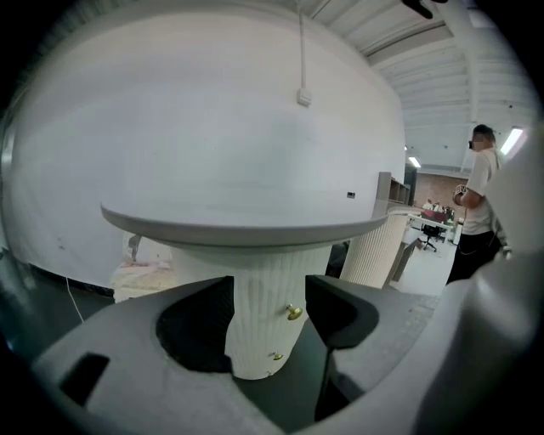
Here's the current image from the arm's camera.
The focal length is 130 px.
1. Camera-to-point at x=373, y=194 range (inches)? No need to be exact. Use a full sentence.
In this image, the depth of the point at x=373, y=194 is roughly 44 in.
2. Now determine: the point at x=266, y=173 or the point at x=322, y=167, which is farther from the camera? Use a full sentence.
Of the point at x=266, y=173 and the point at x=322, y=167, the one sitting further away is the point at x=322, y=167.
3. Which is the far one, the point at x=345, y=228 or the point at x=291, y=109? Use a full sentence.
Comparing the point at x=291, y=109 and the point at x=345, y=228, the more distant object is the point at x=291, y=109.
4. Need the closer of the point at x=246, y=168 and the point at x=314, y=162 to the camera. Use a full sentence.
Of the point at x=246, y=168 and the point at x=314, y=162, the shallower in depth is the point at x=246, y=168.
